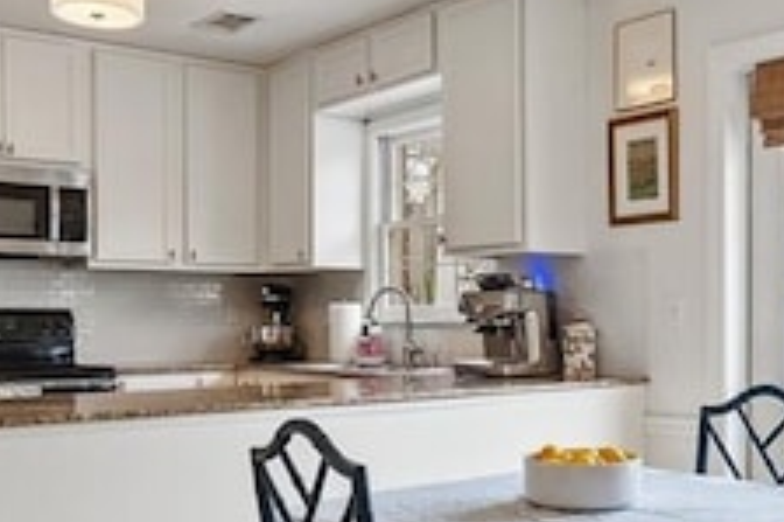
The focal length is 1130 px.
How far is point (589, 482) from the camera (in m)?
2.184
